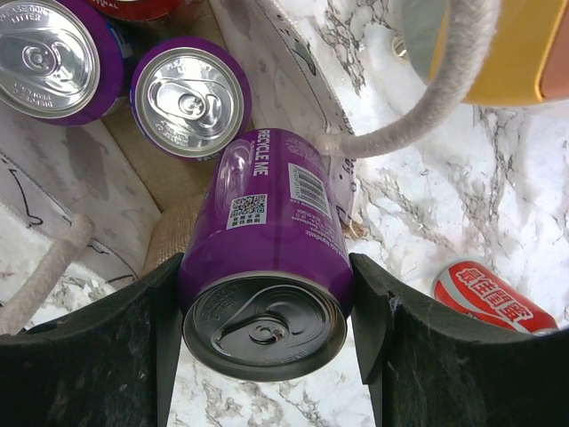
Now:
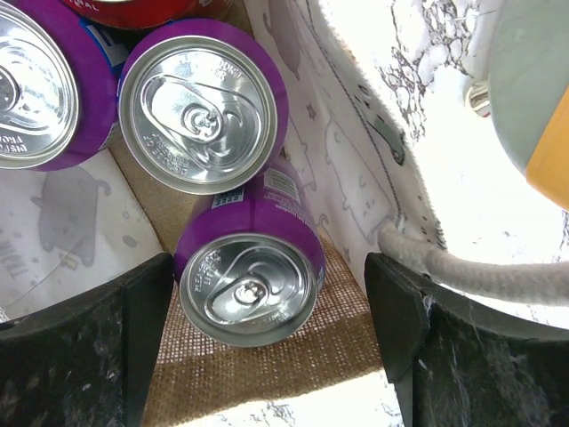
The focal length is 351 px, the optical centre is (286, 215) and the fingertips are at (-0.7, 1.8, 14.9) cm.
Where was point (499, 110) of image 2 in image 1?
[408, 44]
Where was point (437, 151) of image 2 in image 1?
[377, 95]
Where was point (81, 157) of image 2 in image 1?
[93, 116]
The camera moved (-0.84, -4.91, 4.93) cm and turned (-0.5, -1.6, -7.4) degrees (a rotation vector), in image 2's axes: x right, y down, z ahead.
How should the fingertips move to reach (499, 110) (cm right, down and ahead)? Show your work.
In image 1: (408, 44)
Lens distortion: small
Corrected for the turn = (408, 44) rotated by (0.5, 1.6, 7.4) degrees = (441, 56)
Parallax in x = 441 - 499 = -58 px
Pixels from centre = 441 - 286 = 155 px
Depth = (focal length × move right - pixels from centre × move ahead) / parallax = (351 × (-0.84) - 155 × 4.93) / (-58) = (-294.84 - 764.15) / (-58) = -1058.99 / (-58) = 18.3 cm
Right of the camera ≈ 11.3 cm
Down from the camera ≈ -5.5 cm
From the fingertips = (right, down, depth) - fingertips = (11.3, -5.5, 18.3) - (-0.7, 1.8, 14.9) = (12.0, -7.3, 3.4) cm
Would closing now pinch that exact spot? no
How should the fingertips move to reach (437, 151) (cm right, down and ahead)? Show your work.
In image 1: (377, 95)
Lens distortion: small
Corrected for the turn = (377, 95) rotated by (0.5, 1.6, 7.4) degrees = (403, 104)
Parallax in y = 104 - 151 = -47 px
Pixels from centre = 104 - 215 = -111 px
Depth = (focal length × move down - pixels from centre × move ahead) / parallax = (351 × (-4.91) - (-111) × 4.93) / (-47) = (-1723.41 - (-547.23)) / (-47) = -1176.18 / (-47) = 25.0 cm
Right of the camera = (x - centre x) × depth / focal length = (437 - 286) × 25.0 / 351 = 10.8 cm
Down from the camera = (y - centre y) × depth / focal length = (151 - 215) × 25.0 / 351 = -4.6 cm
From the fingertips = (right, down, depth) - fingertips = (10.8, -4.6, 25.0) - (-0.7, 1.8, 14.9) = (11.5, -6.4, 10.1) cm
Would closing now pinch that exact spot? no
